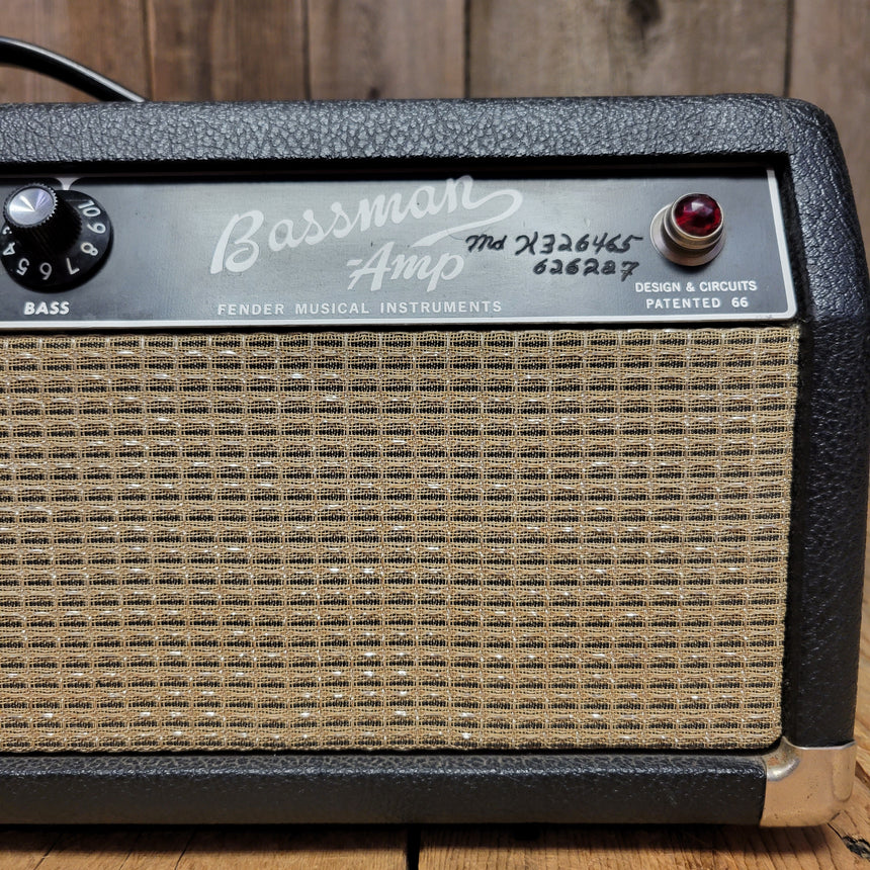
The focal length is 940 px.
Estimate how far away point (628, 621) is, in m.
0.306
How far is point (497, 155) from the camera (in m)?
0.298
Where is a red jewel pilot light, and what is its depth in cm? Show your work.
Location: (689, 230)
Edges: (660, 252), (720, 206)
Span in the image = √((720 − 660)² + (252 − 206)²) = 76 px
Physical span ≈ 2.4 cm
Distance = focal length × physical span / span in the image = 940 × 2.4 / 76 = 29.7 cm
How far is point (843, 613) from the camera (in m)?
0.301
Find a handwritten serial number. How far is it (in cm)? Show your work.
Location: (564, 246)
Edges: (465, 242), (639, 264)
Span in the image = √((639 − 465)² + (264 − 242)²) = 175 px
Physical span ≈ 5.7 cm
Distance = focal length × physical span / span in the image = 940 × 5.7 / 175 = 30.6 cm
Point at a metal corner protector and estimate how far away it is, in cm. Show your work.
Location: (806, 783)
Edges: (762, 811), (856, 752)
Span in the image = √((856 − 762)² + (811 − 752)²) = 111 px
Physical span ≈ 3.6 cm
Distance = focal length × physical span / span in the image = 940 × 3.6 / 111 = 30.5 cm
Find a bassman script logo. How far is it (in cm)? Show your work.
Location: (365, 221)
Edges: (216, 248), (520, 205)
Span in the image = √((520 − 216)² + (248 − 205)²) = 307 px
Physical span ≈ 9.9 cm
Distance = focal length × physical span / span in the image = 940 × 9.9 / 307 = 30.3 cm
